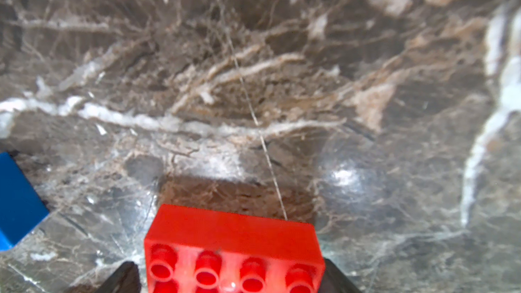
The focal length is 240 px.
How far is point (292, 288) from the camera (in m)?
0.083
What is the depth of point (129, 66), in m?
0.081
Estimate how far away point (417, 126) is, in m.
0.079
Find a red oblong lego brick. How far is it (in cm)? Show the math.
Position in the image: (268, 254)
Edges: (145, 252), (320, 280)
Size in pixels = √((320 − 145)² + (280 − 252)²) = 177 px
Actual size ≈ 6.2 cm
Distance from the camera = focal length × actual size / size in pixels = 240 × 6.2 / 177 = 8.4 cm
